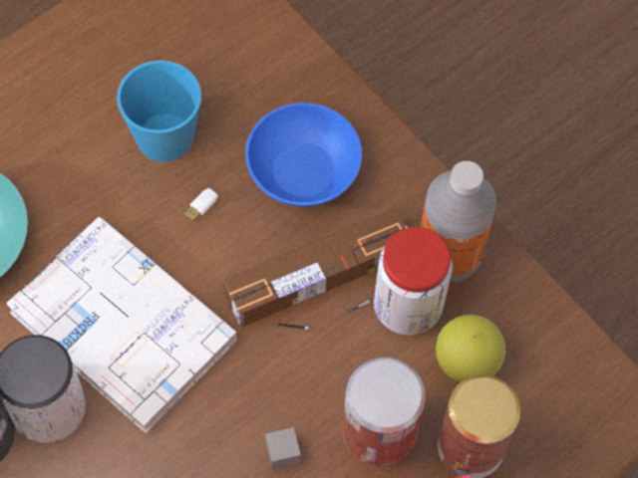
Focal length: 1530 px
Q1. Compare the depth of the spot at pixel column 375, row 82 and the can near column 41, row 388. Which is farther?
A1. For the spot at pixel column 375, row 82 versus the can near column 41, row 388, the deeper object is the spot at pixel column 375, row 82.

Q2. Tell me if the plug near column 201, row 204 is nearer to the camera than 2.4 feet. Reply YES or NO.
A2. NO

Q3. How far is the jar near column 413, row 280 from where the picture was taken in feet?
A3. The distance between the lens and the jar near column 413, row 280 is 4.8 feet.

